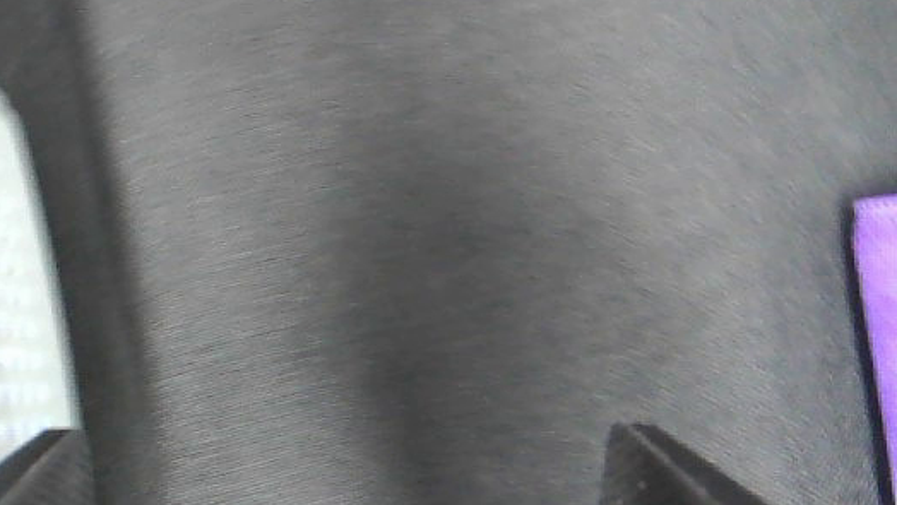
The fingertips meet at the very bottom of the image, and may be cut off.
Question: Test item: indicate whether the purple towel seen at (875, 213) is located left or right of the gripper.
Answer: Right

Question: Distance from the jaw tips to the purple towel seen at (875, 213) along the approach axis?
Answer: 17.8 centimeters

